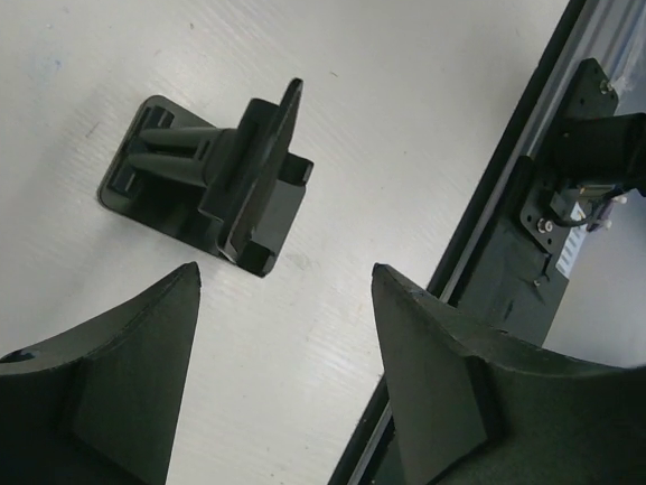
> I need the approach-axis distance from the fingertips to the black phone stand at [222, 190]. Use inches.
1.0
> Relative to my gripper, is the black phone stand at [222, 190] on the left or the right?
left
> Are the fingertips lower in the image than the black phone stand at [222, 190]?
yes
